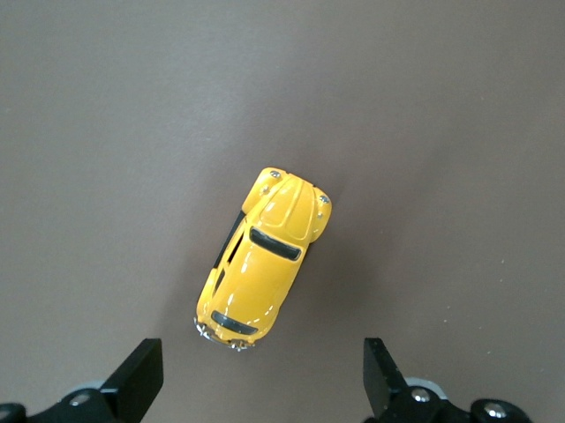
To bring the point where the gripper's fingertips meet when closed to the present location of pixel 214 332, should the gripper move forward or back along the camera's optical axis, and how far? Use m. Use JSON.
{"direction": "forward", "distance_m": 0.032}

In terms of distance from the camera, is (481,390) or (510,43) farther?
(481,390)

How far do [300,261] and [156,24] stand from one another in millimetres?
154

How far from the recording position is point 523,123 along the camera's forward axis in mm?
216

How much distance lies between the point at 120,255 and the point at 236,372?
10.5 cm

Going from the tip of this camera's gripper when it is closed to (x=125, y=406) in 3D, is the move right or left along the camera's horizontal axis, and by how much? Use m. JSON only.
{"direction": "left", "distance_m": 0.045}

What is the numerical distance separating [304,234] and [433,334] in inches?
4.83

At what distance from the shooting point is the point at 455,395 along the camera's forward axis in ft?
0.782

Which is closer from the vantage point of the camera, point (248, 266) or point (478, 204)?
point (248, 266)

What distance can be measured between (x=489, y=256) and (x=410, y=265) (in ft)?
0.181

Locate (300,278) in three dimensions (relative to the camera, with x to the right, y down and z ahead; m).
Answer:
(0.010, 0.040, 0.218)

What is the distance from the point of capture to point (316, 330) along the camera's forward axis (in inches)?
8.79

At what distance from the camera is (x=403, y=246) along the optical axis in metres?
0.220

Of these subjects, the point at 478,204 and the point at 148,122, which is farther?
the point at 478,204

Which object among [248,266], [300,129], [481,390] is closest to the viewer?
[248,266]

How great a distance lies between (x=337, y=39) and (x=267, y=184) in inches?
3.77

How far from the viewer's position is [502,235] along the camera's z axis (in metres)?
0.225

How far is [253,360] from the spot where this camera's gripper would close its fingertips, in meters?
0.067

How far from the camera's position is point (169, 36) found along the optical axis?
0.191 metres

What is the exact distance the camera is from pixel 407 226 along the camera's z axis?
0.717 feet

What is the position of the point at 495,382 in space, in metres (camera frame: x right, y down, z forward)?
(0.149, 0.118, 0.239)

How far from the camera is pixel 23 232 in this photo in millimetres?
198

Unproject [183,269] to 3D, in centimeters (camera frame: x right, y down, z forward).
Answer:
(-6.3, 3.3, 21.0)

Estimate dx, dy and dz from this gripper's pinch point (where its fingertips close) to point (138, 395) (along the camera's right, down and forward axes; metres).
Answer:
(-0.044, 0.005, -0.038)

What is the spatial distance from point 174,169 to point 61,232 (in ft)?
0.250

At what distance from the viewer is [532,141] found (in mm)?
218

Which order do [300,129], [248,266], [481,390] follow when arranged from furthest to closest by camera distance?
[481,390], [300,129], [248,266]
